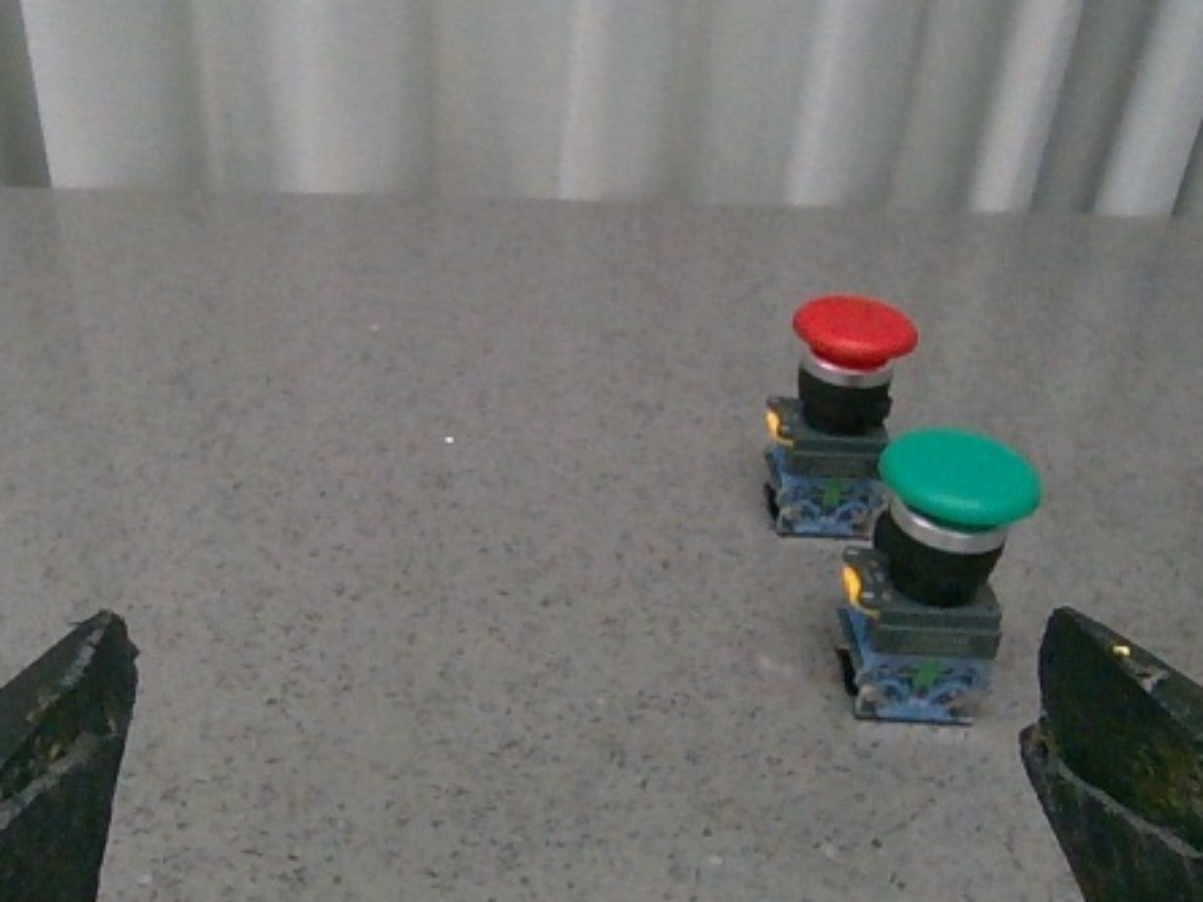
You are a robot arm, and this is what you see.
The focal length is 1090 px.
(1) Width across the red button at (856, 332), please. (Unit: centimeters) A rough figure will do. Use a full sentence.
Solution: Measured across, the red button at (856, 332) comes to 4 cm.
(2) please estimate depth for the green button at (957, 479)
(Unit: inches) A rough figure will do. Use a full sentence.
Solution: From the viewpoint of this photo, the green button at (957, 479) is 10 in away.
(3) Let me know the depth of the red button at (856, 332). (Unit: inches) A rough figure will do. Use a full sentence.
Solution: Looking through the camera, the red button at (856, 332) is about 13 in away.
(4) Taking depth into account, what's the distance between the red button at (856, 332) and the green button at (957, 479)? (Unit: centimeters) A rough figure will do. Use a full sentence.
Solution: In the real scene, the red button at (856, 332) and the green button at (957, 479) are separated by 8 cm, point to point.
